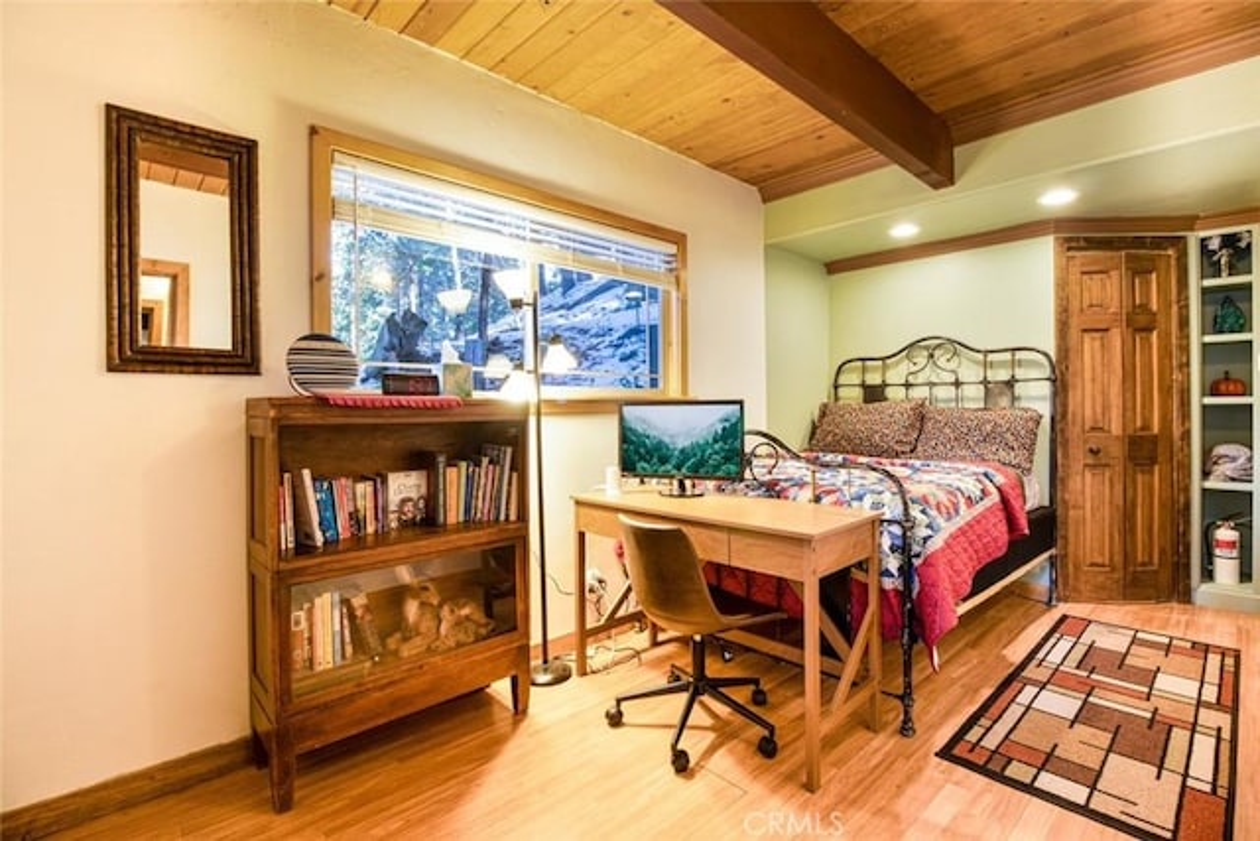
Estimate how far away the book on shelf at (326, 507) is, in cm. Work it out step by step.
Opposite edges: (322, 478), (331, 544)
Actual size ~ 22.0 cm
Apparent size = sqrt((331 - 322)**2 + (544 - 478)**2) = 67 px
Focal length ~ 610 px
Depth = focal length * actual size / apparent size = 610 * 22.0 / 67 = 200.3 cm
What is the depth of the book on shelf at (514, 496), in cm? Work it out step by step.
Opposite edges: (514, 471), (513, 521)
Actual size ~ 19.6 cm
Apparent size = sqrt((514 - 513)**2 + (521 - 471)**2) = 50 px
Depth = focal length * actual size / apparent size = 610 * 19.6 / 50 = 239.1 cm
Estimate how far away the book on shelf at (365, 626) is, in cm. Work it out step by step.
Opposite edges: (355, 594), (376, 661)
Actual size ~ 24.8 cm
Apparent size = sqrt((376 - 355)**2 + (661 - 594)**2) = 70 px
Depth = focal length * actual size / apparent size = 610 * 24.8 / 70 = 216.1 cm
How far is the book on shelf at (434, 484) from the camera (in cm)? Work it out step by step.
Opposite edges: (433, 450), (438, 526)
Actual size ~ 28.6 cm
Apparent size = sqrt((438 - 433)**2 + (526 - 450)**2) = 76 px
Depth = focal length * actual size / apparent size = 610 * 28.6 / 76 = 229.6 cm
